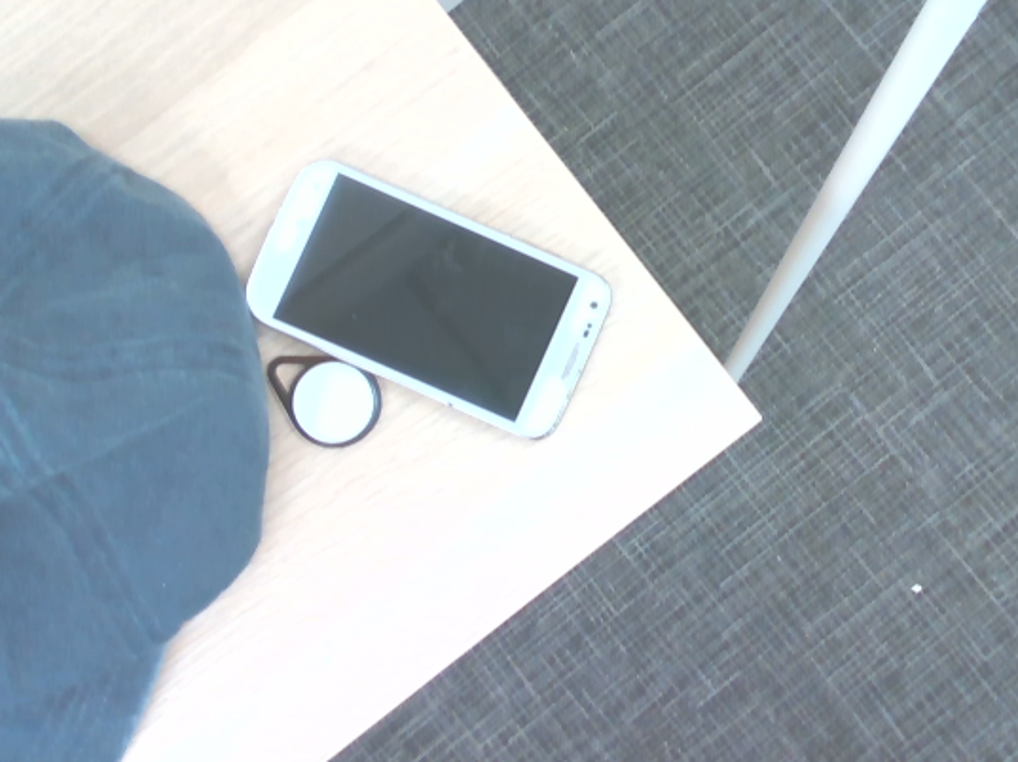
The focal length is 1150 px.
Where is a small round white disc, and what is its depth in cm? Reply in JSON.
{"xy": [334, 397], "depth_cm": 43.0}
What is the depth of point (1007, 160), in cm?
120.9
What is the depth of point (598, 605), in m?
1.188
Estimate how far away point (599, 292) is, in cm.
42.4
